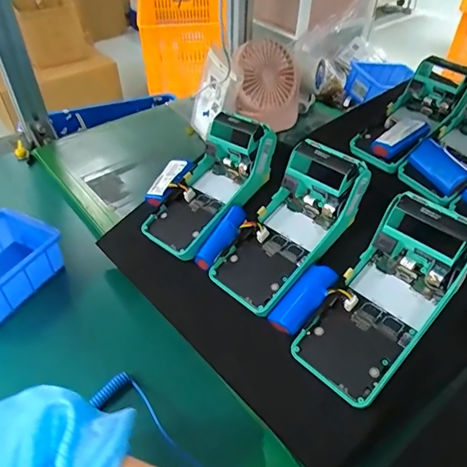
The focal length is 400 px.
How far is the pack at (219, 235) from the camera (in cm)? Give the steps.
Edges: (243, 209), (199, 267)
Actual span ≈ 7.3 cm
Span in pixels = √((243 − 199)² + (267 − 209)²) = 73 px
Distance = focal length × actual span ÷ span in pixels = 400 × 7.3 ÷ 73 = 40.0 cm
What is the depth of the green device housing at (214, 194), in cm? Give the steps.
Edges: (261, 123), (171, 254)
Actual span ≈ 17.9 cm
Span in pixels = √((261 − 171)² + (254 − 123)²) = 159 px
Distance = focal length × actual span ÷ span in pixels = 400 × 17.9 ÷ 159 = 45.0 cm
